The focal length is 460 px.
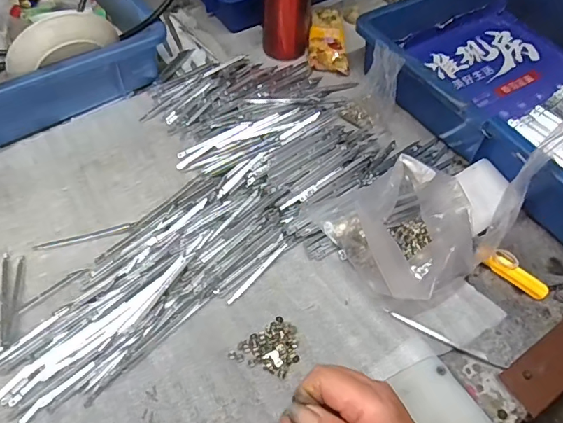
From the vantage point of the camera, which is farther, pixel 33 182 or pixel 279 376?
pixel 33 182

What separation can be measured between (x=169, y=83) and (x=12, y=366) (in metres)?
0.354

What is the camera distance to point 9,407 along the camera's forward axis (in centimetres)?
35.7

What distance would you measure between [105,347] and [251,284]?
131 millimetres

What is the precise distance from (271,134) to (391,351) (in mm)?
254

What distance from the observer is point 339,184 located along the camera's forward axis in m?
0.468

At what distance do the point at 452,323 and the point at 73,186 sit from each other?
0.393m

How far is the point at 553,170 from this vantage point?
16.34 inches

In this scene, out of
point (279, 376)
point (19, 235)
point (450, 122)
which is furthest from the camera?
point (450, 122)

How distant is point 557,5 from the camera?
609 millimetres

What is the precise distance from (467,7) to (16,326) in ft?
2.168

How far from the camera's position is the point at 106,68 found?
0.521 meters

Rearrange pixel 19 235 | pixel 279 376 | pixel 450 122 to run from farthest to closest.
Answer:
pixel 450 122 > pixel 19 235 > pixel 279 376

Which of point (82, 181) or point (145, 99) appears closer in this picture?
point (82, 181)

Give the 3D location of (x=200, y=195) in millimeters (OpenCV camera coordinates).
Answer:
(-82, -16, 471)

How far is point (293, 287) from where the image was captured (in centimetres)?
42.4

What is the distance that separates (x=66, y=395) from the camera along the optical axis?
365 mm

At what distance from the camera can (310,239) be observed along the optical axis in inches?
17.68

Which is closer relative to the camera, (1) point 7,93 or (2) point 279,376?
(2) point 279,376

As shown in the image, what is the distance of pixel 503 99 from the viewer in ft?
1.900

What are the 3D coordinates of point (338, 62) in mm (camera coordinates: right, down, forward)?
(74, -190, 594)

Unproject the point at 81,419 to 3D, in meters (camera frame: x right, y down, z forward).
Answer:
(-0.152, 0.159, 0.356)

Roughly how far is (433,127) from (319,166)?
0.535 feet
